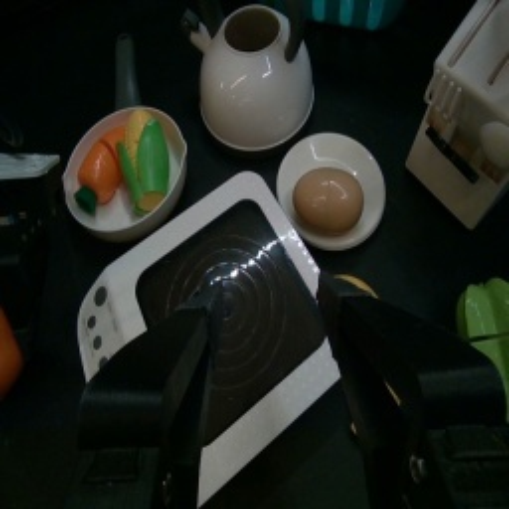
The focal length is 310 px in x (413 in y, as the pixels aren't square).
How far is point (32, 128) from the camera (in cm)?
32.8
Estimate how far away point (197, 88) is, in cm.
32.9
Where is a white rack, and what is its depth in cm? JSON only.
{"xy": [468, 100], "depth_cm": 18.7}
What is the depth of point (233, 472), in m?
0.18
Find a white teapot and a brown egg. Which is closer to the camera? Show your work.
White teapot: at (255, 80), depth: about 25.9 cm
Brown egg: at (329, 195), depth: about 23.3 cm
Compare the depths: 23.3 < 25.9
Closer: brown egg
